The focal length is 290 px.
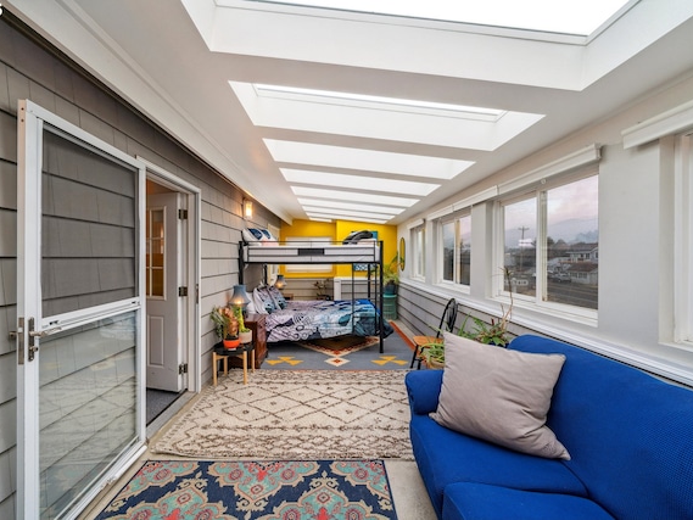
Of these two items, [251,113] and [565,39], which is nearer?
[565,39]

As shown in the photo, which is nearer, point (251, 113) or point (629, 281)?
point (629, 281)

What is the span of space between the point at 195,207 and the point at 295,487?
250 cm

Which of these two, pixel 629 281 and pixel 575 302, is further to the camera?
pixel 575 302

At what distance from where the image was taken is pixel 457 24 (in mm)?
1419

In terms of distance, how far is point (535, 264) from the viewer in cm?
265

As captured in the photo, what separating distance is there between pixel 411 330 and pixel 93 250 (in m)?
4.93

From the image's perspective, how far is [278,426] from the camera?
2248mm

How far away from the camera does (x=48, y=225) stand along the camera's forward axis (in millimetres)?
1263

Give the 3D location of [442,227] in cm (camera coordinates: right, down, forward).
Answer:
(155, -54, 482)

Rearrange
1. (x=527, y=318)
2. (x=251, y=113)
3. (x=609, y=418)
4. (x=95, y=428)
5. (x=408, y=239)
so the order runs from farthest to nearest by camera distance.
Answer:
(x=408, y=239) → (x=527, y=318) → (x=251, y=113) → (x=95, y=428) → (x=609, y=418)

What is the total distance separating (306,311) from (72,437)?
139 inches

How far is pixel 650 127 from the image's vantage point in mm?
1529

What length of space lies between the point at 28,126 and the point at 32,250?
0.51 meters

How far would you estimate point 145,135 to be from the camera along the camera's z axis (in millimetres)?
2102

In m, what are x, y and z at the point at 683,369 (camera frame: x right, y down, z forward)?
(1.58, 0.51, 1.43)

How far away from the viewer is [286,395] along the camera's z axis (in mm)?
2765

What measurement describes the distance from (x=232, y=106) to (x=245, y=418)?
2.36 m

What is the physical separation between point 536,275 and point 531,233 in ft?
1.32

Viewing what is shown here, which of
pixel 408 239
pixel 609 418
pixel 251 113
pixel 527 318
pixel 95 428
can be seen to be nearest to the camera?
pixel 609 418

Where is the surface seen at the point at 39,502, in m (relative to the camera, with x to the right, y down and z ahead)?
(-1.30, 1.03, 1.18)

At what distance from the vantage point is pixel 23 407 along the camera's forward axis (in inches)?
43.5

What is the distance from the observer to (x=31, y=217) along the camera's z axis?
1.15 meters
